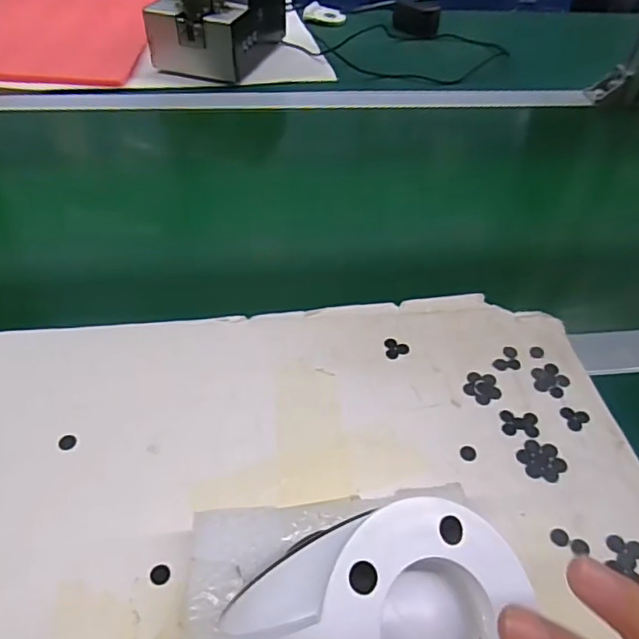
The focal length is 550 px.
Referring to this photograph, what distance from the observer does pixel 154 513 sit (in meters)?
0.324

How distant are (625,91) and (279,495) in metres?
0.734

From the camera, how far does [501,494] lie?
1.132 ft

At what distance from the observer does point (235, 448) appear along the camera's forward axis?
356 mm

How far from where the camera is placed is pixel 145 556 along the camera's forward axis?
0.307m

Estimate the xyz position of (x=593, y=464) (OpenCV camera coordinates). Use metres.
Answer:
(0.178, 0.094, 0.359)

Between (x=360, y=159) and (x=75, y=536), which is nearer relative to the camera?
(x=75, y=536)

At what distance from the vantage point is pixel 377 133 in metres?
1.204

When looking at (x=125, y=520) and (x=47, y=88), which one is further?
(x=47, y=88)

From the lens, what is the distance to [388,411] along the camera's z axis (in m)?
0.381

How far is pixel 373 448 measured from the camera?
0.359m

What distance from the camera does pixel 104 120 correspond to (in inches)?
45.69

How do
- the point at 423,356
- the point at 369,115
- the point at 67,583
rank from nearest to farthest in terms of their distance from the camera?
the point at 67,583
the point at 423,356
the point at 369,115

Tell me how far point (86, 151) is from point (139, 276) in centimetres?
30.0

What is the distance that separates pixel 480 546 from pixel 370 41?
851 mm

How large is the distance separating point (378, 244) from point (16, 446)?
40.74 inches

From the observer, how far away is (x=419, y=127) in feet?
3.845

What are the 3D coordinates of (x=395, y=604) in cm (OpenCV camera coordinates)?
(2.7, 10.0, 19.5)

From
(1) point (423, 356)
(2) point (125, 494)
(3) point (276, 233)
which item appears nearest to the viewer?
(2) point (125, 494)

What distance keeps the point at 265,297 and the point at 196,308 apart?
0.171 m

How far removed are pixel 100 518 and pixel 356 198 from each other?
1.051m

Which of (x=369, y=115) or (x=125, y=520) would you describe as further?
(x=369, y=115)

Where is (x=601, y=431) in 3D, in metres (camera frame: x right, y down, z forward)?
(0.193, 0.076, 0.379)
